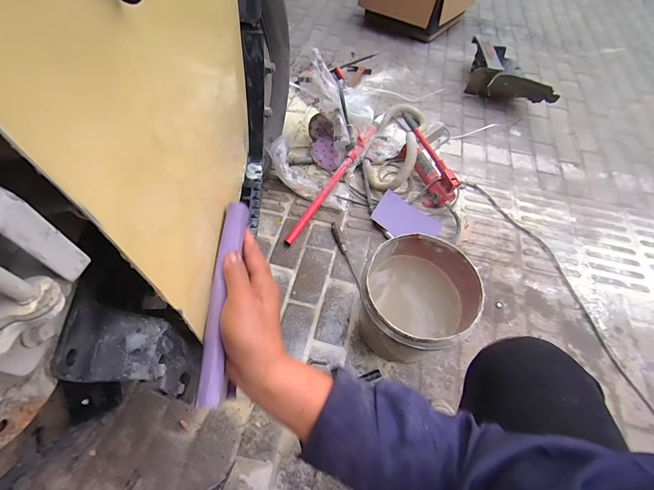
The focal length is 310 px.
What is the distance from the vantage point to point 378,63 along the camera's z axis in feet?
5.781

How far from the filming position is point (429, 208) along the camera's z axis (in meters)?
1.136

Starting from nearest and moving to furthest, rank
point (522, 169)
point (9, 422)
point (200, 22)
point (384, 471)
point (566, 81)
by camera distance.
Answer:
point (9, 422), point (384, 471), point (200, 22), point (522, 169), point (566, 81)

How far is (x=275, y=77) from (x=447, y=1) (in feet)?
5.192

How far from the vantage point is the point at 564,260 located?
102.7cm

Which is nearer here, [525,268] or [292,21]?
[525,268]

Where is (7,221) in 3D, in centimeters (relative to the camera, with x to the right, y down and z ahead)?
(-12.9, -1.0, 12.7)

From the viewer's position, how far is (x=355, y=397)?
32.5 centimetres

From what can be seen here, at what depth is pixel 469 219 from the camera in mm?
1116

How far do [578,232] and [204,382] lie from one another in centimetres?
129.7

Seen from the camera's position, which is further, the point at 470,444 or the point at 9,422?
the point at 470,444

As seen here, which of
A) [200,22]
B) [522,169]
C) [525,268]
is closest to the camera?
[200,22]

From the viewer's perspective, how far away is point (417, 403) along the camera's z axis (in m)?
0.335

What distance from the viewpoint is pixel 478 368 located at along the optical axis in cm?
41.4

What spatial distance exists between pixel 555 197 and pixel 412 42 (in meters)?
1.258

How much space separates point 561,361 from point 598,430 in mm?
76

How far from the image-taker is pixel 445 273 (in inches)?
31.60

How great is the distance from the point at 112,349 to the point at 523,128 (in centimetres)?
177.4

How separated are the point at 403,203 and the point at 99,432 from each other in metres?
1.057

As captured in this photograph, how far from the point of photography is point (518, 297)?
954 mm

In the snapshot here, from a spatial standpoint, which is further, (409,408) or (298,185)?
(298,185)

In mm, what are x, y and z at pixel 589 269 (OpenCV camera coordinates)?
(839, 79, 1006)

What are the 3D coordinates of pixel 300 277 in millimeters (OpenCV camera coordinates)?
(-83, 102, 974)
